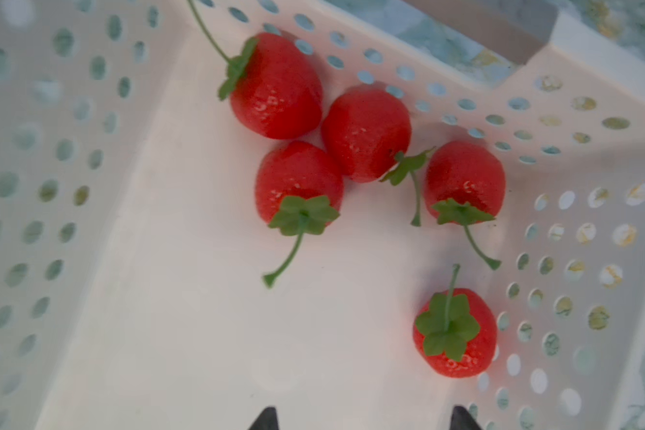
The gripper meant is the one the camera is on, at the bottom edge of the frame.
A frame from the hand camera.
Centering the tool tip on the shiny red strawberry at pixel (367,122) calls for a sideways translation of 0.4 cm right.
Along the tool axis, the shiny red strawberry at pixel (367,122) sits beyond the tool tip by 8.4 cm.
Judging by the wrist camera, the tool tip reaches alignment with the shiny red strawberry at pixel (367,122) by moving up.
